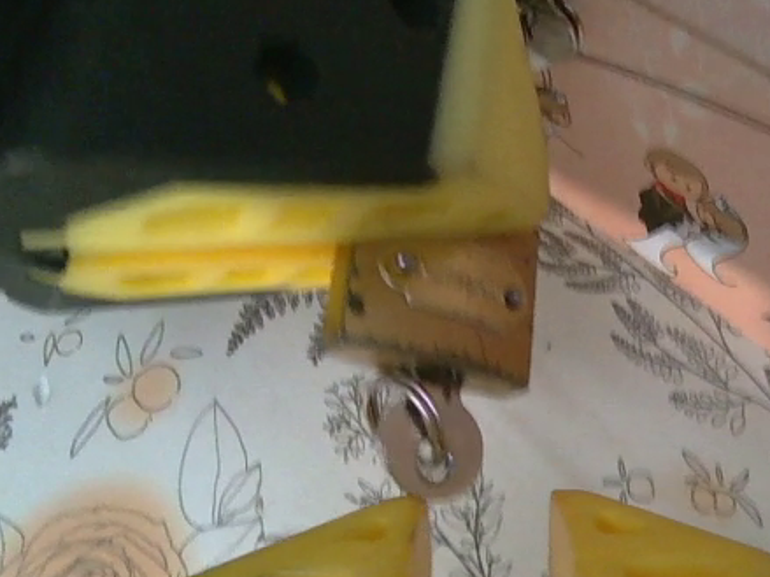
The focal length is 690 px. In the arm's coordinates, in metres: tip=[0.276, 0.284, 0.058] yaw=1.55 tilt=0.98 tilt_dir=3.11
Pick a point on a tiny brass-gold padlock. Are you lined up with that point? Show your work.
Tiny brass-gold padlock: pixel (437, 307)
Going straight down, the gripper lands at: (486, 569)
Error right in the image ≈ -0.006 m
Error up in the image ≈ 0.024 m
Image right, in the arm's axes = (cos(yaw), sin(yaw)) = (cos(1.55), sin(1.55)) = (0.021, 1.000)
Image up, in the arm's axes = (-sin(yaw), cos(yaw)) = (-1.000, 0.021)
Move = error right × image right + error up × image up = -0.006 × (0.021, 1.000) + 0.024 × (-1.000, 0.021) = (-0.024, -0.005) m
Target = tip + move = (0.276, 0.284) + (-0.024, -0.005) = (0.252, 0.279) m
Length of the move = √((-0.024)² + (-0.005)²) = 0.025 m
Lined up (within 0.02 m)? 0.025 ≥ 0.02, so no
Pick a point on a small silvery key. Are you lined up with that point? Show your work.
Small silvery key: pixel (428, 442)
Going straight down, the gripper lands at: (486, 569)
Error right in the image ≈ -0.008 m
Error up in the image ≈ 0.010 m
Image right, in the arm's axes = (cos(yaw), sin(yaw)) = (cos(1.55), sin(1.55)) = (0.021, 1.000)
Image up, in the arm's axes = (-sin(yaw), cos(yaw)) = (-1.000, 0.021)
Move = error right × image right + error up × image up = -0.008 × (0.021, 1.000) + 0.010 × (-1.000, 0.021) = (-0.010, -0.008) m
Target = tip + move = (0.276, 0.284) + (-0.010, -0.008) = (0.266, 0.276) m
Length of the move = √((-0.010)² + (-0.008)²) = 0.013 m
Lined up (within 0.02 m)? 0.013 < 0.02, so yes
